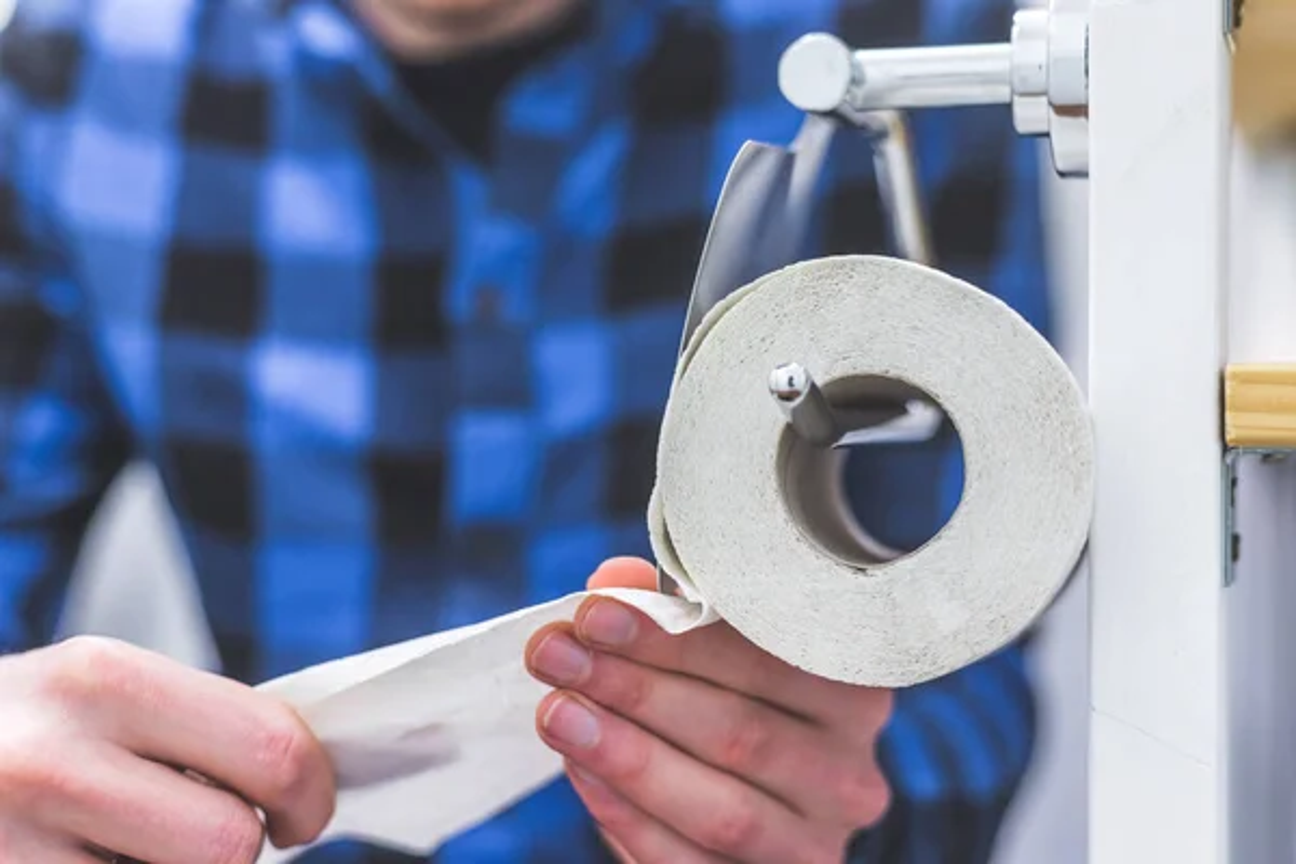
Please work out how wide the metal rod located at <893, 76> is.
0.6 in

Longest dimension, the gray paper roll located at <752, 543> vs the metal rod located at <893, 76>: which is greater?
the gray paper roll

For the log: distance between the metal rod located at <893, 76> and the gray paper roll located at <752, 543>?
5.0 in

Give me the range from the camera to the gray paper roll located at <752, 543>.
21.2 in

